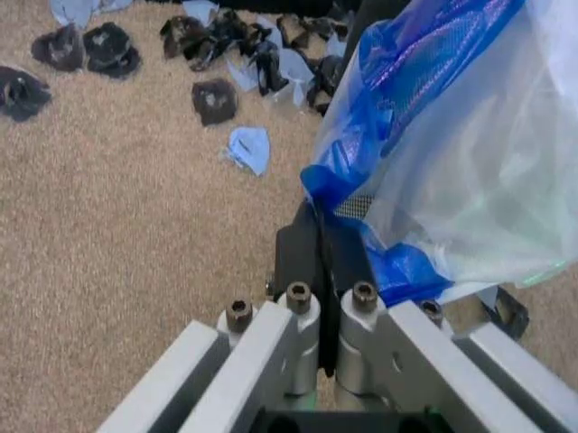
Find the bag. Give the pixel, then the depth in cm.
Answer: 470,152, 11.0 centimetres
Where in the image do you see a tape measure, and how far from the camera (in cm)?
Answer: can't see any tape measure
